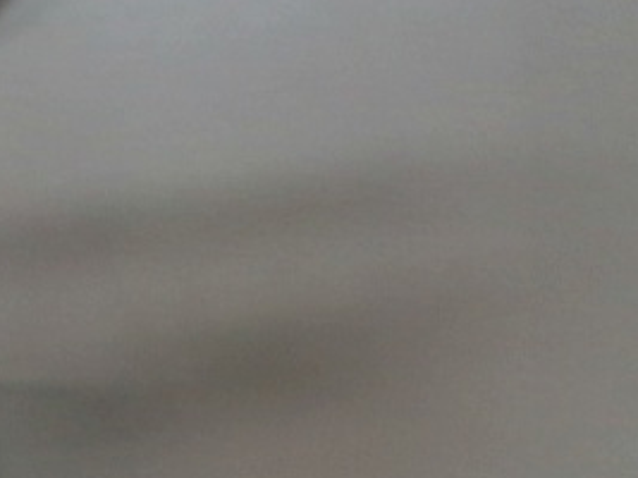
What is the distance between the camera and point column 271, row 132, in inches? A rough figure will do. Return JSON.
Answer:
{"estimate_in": 19}
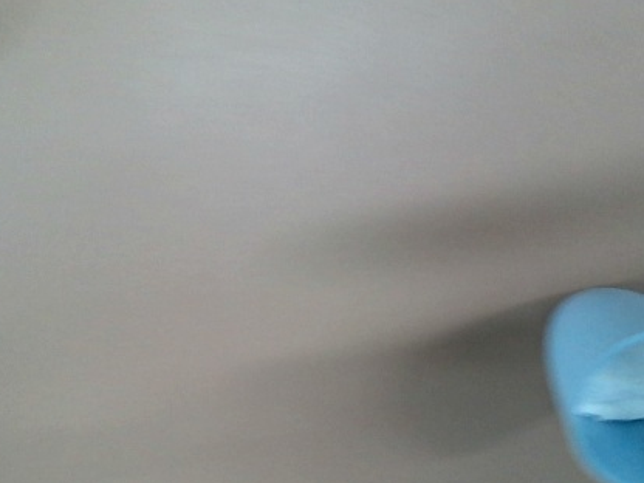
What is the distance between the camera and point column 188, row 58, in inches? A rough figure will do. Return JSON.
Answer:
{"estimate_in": 13}
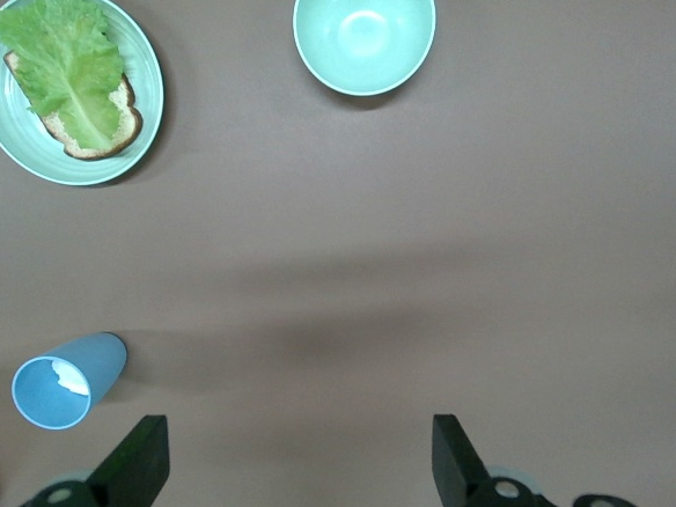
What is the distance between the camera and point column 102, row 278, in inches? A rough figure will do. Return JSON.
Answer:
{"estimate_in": 21}
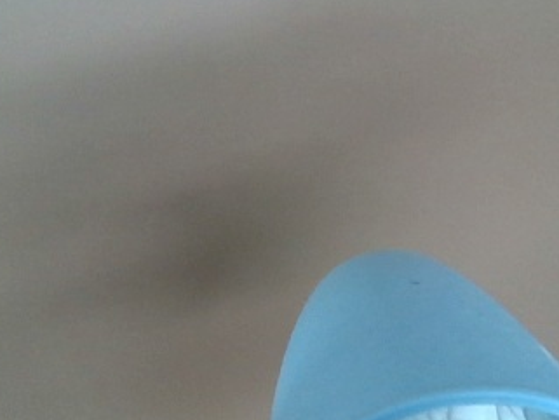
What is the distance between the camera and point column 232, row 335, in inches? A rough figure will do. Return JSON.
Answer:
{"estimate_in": 21}
